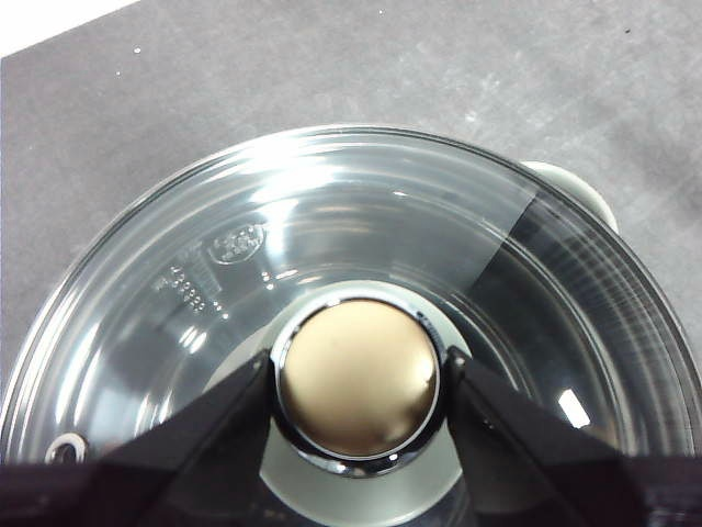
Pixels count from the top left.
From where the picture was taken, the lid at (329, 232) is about 8.7 in away.
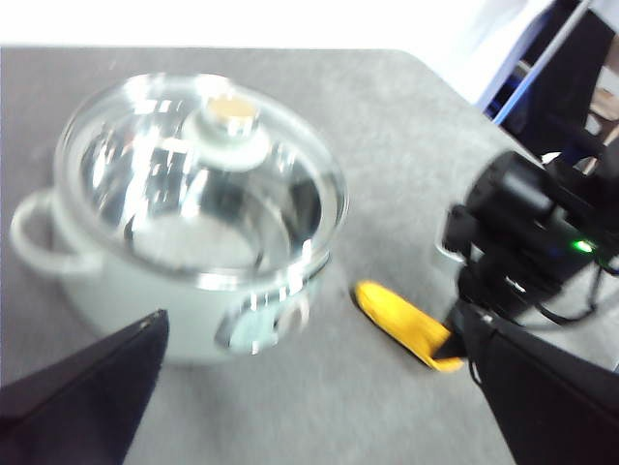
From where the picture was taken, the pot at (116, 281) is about 12.5 in away.
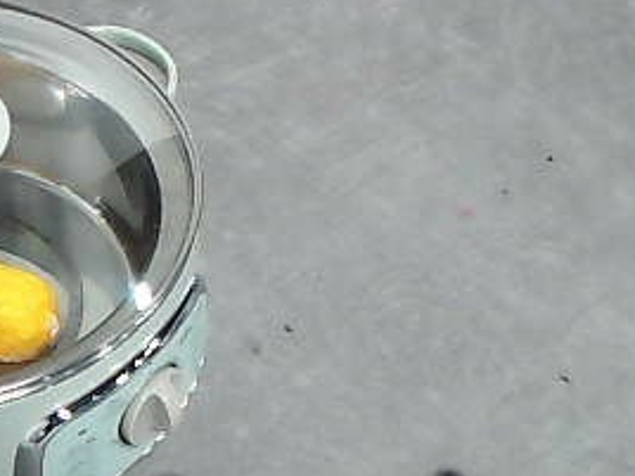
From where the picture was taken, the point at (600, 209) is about 28.4 in away.
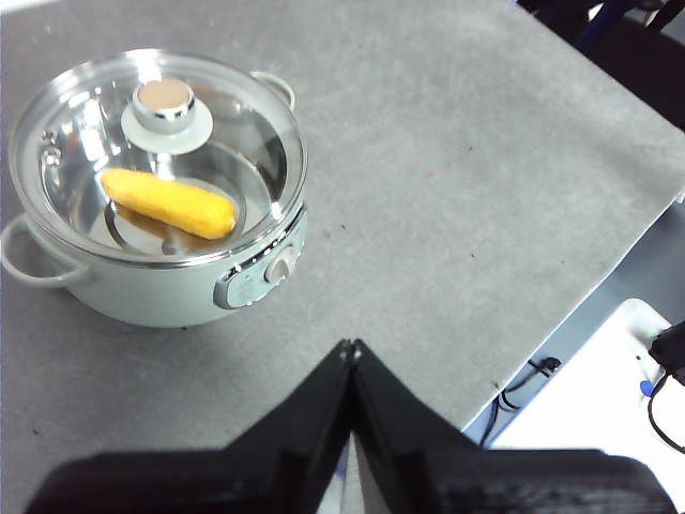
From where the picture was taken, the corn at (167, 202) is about 18.1 in away.
